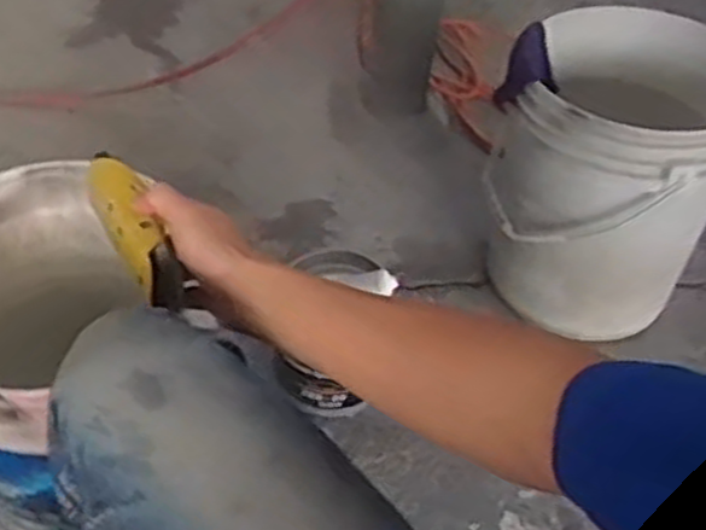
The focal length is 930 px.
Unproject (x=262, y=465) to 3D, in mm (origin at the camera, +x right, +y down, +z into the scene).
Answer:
(-53, 116, 540)

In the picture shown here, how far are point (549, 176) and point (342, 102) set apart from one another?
1.718ft

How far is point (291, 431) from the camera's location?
56.8 centimetres

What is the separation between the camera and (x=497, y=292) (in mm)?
1335

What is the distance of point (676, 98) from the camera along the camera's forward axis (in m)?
1.31

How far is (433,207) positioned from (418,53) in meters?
0.26

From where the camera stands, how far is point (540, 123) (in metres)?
1.13

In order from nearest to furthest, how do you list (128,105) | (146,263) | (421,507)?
(146,263)
(421,507)
(128,105)

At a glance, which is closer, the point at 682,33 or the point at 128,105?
the point at 682,33

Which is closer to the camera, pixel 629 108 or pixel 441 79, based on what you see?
pixel 629 108

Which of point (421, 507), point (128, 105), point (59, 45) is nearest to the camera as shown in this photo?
point (421, 507)

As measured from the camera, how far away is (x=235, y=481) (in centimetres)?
53.0

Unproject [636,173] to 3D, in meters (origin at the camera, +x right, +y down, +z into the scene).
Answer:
(0.332, -0.108, 1.120)

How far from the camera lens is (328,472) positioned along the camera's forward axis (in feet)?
1.89

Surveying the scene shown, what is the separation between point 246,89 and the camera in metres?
1.53

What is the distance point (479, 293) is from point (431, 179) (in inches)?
11.00

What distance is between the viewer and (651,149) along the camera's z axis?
1.10 m

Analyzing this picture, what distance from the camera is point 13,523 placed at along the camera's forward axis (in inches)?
38.66

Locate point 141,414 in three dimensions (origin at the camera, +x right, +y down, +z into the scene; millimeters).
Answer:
(-117, 83, 511)

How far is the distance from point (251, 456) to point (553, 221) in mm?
750

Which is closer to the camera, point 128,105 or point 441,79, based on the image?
point 128,105

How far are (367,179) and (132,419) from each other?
108.8 centimetres

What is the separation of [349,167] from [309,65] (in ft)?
0.60
